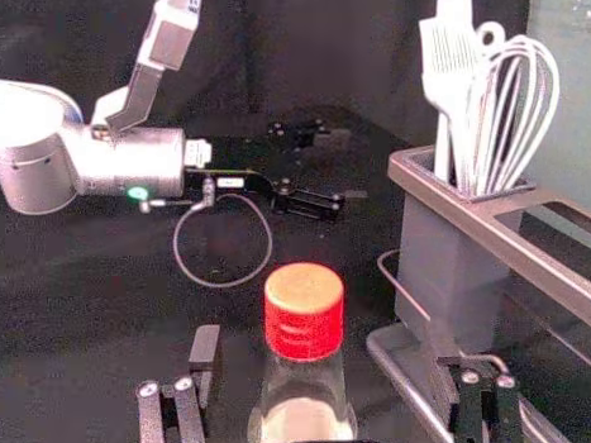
Q: Does the cap measure wider than 66 mm across?
A: No
Q: Please report the distance between the lens and the cap. (Unit: mm)
A: Around 170 mm
Q: What's the camera depth reading for the bottle? (Unit: mm)
A: Around 181 mm
